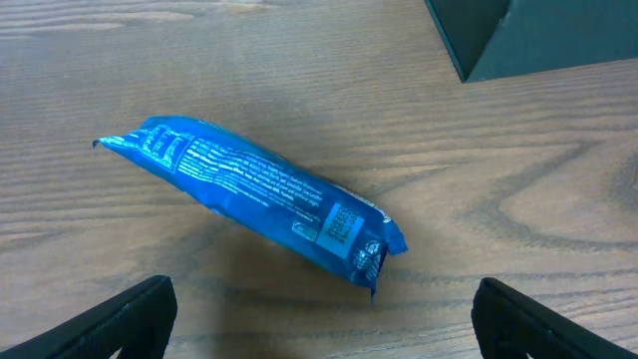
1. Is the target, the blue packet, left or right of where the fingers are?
Going by the photo, left.
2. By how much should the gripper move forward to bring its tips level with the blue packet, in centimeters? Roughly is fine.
Approximately 9 cm.
